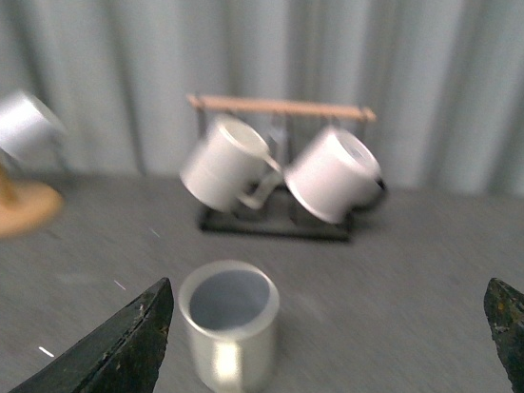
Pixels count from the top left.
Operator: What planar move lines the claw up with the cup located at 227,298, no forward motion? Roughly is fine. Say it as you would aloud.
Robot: Left seven centimetres, down twenty centimetres.
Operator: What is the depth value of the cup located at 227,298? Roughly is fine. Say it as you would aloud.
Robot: Thirty-eight centimetres.
